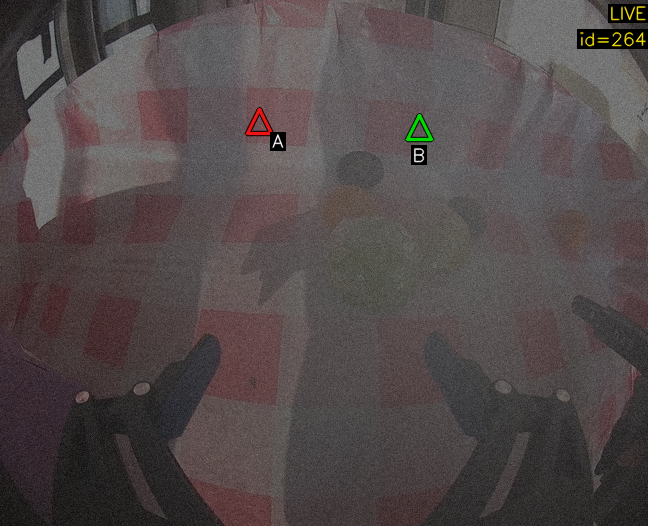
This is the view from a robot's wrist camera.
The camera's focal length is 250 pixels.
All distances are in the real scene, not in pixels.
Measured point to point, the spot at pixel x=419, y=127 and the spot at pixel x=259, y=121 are 145 mm apart.
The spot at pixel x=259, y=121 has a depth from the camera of 186 mm.
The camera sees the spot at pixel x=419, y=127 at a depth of 196 mm.
